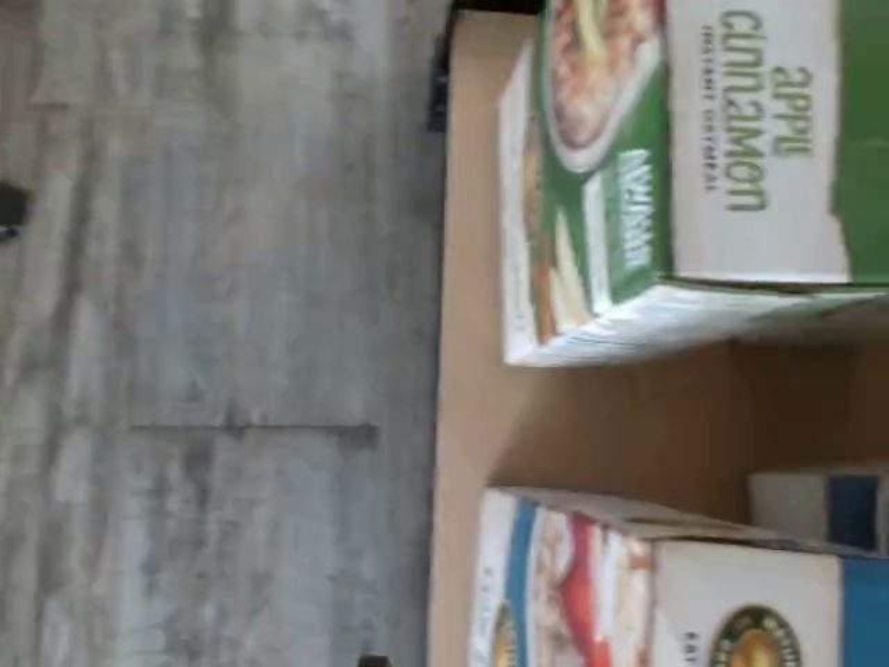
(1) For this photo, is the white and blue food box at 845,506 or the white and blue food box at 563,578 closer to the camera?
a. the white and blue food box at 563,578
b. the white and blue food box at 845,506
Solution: a. the white and blue food box at 563,578
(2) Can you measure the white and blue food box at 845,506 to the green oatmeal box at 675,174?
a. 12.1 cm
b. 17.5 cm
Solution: b. 17.5 cm
